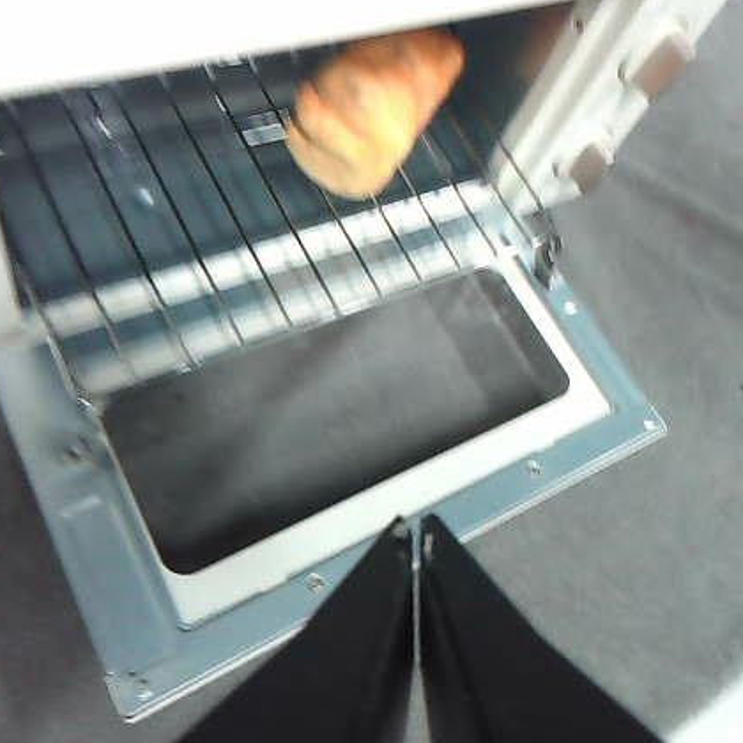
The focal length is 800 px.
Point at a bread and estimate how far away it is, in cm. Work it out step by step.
Pixel: (365, 107)
Edge pixels: (321, 68), (420, 133)
Size in pixels = √((420 − 321)² + (133 − 68)²) = 118 px
True size ≈ 5.2 cm
Depth = focal length × true size / size in pixels = 800 × 5.2 / 118 = 35.3 cm
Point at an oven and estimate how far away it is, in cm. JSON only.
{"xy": [248, 365], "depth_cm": 41.7}
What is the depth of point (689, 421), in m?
0.483
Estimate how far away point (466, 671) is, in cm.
8.0
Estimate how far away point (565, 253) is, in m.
0.517
